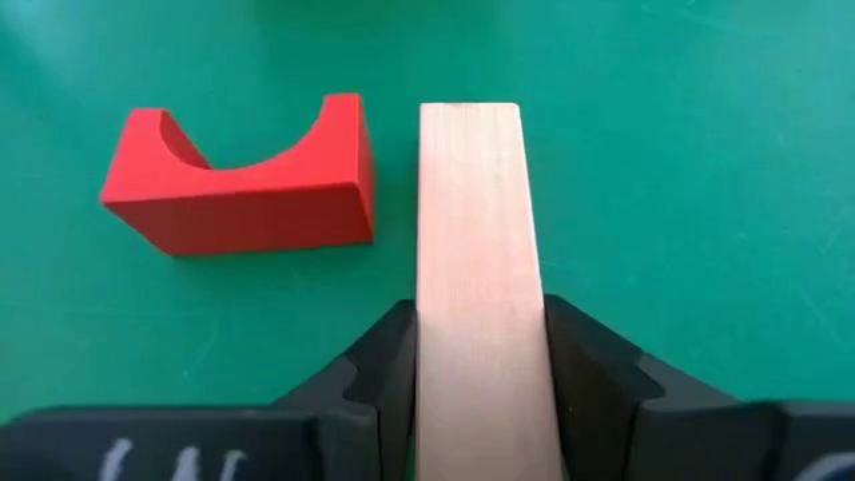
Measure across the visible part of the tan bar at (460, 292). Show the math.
Real size ≈ 2.7 cm
Opposite edges: (417, 293), (541, 291)
Apparent size = √((541 - 417)² + (293 - 291)²) = 124 px
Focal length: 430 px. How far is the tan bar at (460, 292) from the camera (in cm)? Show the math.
Depth = focal length · real size / apparent size = 430 · 2.7 / 124 = 9.4 cm
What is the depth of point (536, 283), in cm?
9.6
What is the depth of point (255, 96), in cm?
15.0
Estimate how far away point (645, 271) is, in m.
0.118
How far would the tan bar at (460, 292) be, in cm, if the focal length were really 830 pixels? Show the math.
Depth = focal length · real size / apparent size = 830 · 2.7 / 124 = 18.1 cm
